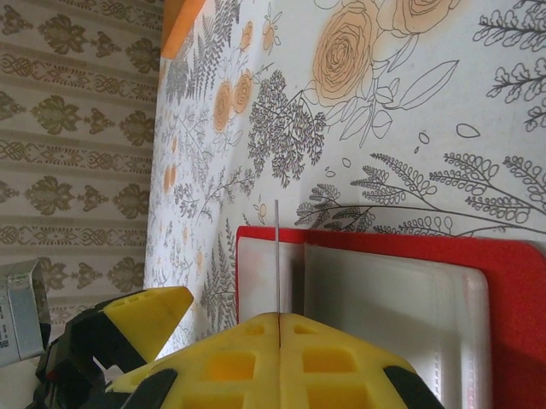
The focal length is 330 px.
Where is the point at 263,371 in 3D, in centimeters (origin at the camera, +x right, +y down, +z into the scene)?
(-0.2, 3.2, 6.3)

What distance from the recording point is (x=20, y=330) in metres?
0.15

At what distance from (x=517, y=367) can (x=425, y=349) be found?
0.066 feet

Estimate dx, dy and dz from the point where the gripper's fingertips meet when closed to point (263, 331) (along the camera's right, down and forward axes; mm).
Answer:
(-4, -5, -13)

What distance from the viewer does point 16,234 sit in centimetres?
55.0

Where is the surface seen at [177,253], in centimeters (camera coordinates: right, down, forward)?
(-10.7, 5.4, 36.5)

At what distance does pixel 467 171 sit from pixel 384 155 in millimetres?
30

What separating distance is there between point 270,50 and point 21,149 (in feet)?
1.81

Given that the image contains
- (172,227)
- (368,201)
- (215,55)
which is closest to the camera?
(368,201)

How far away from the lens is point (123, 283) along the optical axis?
2.073 feet

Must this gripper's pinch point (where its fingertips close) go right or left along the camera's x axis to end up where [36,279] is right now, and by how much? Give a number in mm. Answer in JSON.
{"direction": "left", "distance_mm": 120}

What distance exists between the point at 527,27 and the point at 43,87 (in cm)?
68.6

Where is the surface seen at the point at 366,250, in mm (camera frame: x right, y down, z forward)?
(30, 15, 109)

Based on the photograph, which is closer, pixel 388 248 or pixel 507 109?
pixel 507 109

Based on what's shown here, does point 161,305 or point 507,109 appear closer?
point 507,109

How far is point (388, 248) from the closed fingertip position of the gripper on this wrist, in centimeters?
4.1

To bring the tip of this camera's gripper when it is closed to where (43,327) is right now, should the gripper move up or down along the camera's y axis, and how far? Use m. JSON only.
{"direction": "down", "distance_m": 0.027}

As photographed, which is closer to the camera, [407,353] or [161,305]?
[407,353]

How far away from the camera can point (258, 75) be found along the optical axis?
0.675 feet

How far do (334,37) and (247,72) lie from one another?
9.4cm

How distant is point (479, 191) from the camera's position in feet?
0.27

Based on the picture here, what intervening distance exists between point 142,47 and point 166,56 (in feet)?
0.77

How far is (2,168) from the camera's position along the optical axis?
539 mm

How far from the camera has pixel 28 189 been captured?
21.91 inches

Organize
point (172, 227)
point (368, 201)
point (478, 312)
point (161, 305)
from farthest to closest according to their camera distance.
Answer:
point (172, 227), point (161, 305), point (368, 201), point (478, 312)

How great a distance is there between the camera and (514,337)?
6.9 centimetres

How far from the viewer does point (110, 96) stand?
2.013 feet
